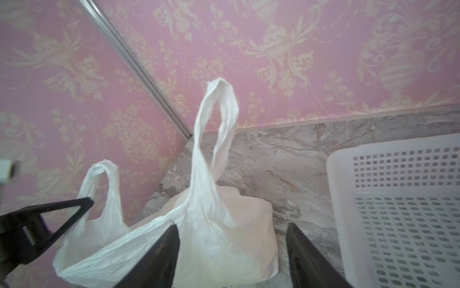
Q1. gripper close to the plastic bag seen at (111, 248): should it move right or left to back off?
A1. right

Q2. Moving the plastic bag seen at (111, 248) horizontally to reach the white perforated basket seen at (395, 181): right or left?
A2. right

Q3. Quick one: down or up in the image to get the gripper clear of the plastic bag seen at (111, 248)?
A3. up

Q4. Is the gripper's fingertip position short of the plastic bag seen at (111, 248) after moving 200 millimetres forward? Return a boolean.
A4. false

